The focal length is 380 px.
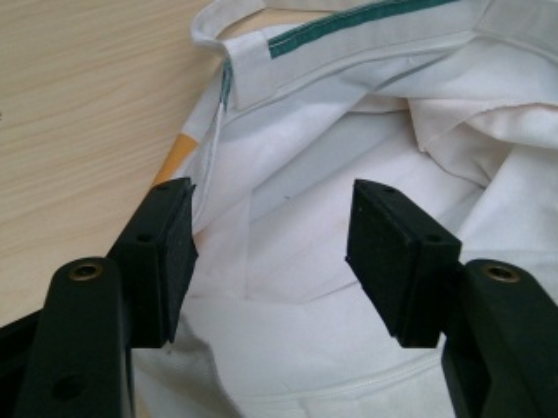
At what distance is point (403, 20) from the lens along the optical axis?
8.86 inches

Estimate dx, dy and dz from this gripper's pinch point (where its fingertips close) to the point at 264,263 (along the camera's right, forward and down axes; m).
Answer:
(-0.010, 0.116, 0.027)

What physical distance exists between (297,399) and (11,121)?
273mm

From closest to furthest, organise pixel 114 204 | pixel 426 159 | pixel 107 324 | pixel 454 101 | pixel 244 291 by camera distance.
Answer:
pixel 107 324
pixel 244 291
pixel 114 204
pixel 454 101
pixel 426 159

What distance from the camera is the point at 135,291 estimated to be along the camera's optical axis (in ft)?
0.256

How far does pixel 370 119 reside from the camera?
0.976 ft

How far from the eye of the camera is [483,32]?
0.254 m

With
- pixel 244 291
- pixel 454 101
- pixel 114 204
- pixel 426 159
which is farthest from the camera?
pixel 426 159

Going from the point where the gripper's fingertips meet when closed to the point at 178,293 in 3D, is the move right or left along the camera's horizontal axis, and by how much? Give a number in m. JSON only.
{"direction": "left", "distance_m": 0.025}

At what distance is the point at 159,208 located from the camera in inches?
3.66

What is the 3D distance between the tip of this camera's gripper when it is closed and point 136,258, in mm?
48

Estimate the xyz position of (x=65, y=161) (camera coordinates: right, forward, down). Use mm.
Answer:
(-149, 251, -34)

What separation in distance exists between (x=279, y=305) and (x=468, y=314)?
0.462 feet

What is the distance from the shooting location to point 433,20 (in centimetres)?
23.2

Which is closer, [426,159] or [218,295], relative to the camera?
[218,295]

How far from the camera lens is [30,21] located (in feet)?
1.046

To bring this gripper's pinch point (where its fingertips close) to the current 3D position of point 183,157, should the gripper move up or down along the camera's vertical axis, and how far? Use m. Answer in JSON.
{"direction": "up", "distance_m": 0.038}

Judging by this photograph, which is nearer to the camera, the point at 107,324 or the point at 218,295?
the point at 107,324

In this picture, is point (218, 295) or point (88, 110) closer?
point (218, 295)

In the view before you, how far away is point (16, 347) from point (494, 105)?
0.274m

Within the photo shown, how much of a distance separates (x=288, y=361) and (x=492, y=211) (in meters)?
0.150

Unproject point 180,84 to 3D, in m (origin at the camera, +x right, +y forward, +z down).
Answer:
(-0.081, 0.301, -0.102)

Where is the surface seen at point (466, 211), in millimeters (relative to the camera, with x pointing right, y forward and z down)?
(123, 260, 2)

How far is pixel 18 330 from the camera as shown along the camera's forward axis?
6.6 centimetres

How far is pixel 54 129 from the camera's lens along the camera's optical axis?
263mm

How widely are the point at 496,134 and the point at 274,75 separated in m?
0.148

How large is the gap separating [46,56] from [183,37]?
0.387 feet
